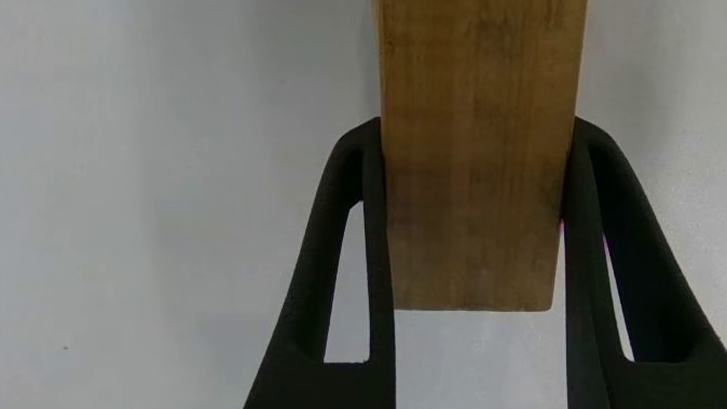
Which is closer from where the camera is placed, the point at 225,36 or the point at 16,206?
the point at 225,36

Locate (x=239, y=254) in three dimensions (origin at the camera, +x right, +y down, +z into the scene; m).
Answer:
(-0.036, 0.014, 0.206)

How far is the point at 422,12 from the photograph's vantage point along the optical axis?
0.365ft

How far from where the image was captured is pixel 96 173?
0.199 m

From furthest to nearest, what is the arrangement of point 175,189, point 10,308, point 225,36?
1. point 10,308
2. point 175,189
3. point 225,36

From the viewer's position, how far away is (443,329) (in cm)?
21.1

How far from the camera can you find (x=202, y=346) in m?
0.223

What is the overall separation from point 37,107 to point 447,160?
125 millimetres

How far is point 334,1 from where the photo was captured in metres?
0.170

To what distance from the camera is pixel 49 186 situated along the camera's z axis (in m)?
0.202

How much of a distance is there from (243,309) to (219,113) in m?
0.062

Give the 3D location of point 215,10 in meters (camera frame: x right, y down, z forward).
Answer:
(-0.037, -0.049, 0.175)

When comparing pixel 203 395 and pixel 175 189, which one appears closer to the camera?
pixel 175 189

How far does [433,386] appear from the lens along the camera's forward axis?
8.71 inches

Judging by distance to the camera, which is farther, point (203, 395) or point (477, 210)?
point (203, 395)

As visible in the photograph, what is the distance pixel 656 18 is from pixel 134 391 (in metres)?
0.194

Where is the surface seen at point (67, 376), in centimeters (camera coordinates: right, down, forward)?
(-9.6, 5.6, 23.4)

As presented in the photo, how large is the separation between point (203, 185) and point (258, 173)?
1.6 centimetres

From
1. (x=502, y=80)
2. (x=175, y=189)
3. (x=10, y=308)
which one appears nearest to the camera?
(x=502, y=80)

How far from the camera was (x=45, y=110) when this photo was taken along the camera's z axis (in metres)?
0.191

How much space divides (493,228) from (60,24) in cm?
12.4

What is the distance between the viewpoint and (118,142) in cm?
19.4

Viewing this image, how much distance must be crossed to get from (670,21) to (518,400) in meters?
0.124
